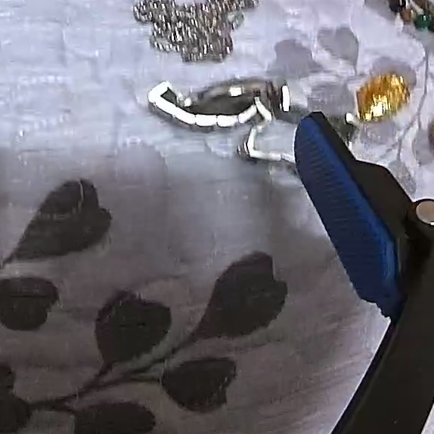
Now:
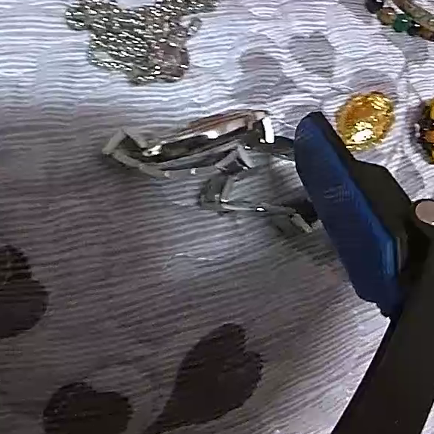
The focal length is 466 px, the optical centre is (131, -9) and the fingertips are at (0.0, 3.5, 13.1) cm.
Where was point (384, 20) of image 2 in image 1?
[406, 18]
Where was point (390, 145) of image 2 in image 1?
[406, 120]
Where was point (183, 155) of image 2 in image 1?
[220, 112]
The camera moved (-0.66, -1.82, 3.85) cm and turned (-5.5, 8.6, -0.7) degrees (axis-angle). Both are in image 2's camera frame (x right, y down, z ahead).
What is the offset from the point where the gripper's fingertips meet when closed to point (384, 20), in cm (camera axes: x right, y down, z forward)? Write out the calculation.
In image 1: (406, 18)
Lens distortion: too large to triangulate
Depth ≈ 18.3 cm
Right of the camera ≈ 11.1 cm
Down from the camera ≈ 1.3 cm
Offset = (right, down, depth) - fingertips = (11.1, 1.3, 18.3) - (0.0, 3.5, 13.1) = (11.1, -2.2, 5.2) cm
Would the fingertips close on that exact spot? no
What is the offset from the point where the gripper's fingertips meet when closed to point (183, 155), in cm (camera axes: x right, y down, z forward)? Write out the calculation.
In image 1: (220, 112)
Lens distortion: small
With the camera's turn undone = (220, 112) rotated by (5.5, -8.6, 0.7) degrees = (147, 64)
Disparity in y = 64 - 155 = -91 px
Pixels from centre = 64 - (-9) = 73 px
Depth = (focal length · move down - pixels from centre · move ahead) / disparity = (466 · (-1.82) - 73 · 3.85) / (-91) = (-848.12 - 281.05) / (-91) = -1129.17 / (-91) = 12.4 cm
Right of the camera ≈ 1.4 cm
Down from the camera ≈ 4.6 cm
Offset = (right, down, depth) - fingertips = (1.4, 4.6, 12.4) - (0.0, 3.5, 13.1) = (1.4, 1.1, -0.7) cm
Would the fingertips close on that exact spot? yes
